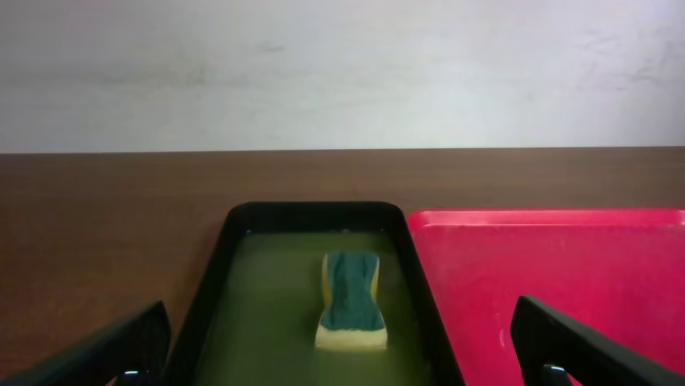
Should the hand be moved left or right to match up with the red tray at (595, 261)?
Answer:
Looks like right.
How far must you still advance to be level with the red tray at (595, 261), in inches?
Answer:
9.3 inches.
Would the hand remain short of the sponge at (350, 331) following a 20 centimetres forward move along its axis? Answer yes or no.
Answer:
No
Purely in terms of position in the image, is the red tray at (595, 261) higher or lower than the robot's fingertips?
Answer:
In the image, the red tray at (595, 261) appears higher than the robot's fingertips.
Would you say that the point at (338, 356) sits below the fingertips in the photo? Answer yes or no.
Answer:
Yes.
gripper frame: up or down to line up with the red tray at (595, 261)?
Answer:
It's down.
